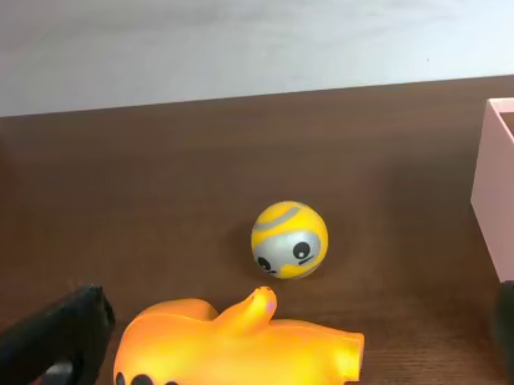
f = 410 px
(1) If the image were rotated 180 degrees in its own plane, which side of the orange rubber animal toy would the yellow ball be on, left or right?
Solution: left
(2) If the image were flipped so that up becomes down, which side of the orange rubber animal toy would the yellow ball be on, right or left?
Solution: right
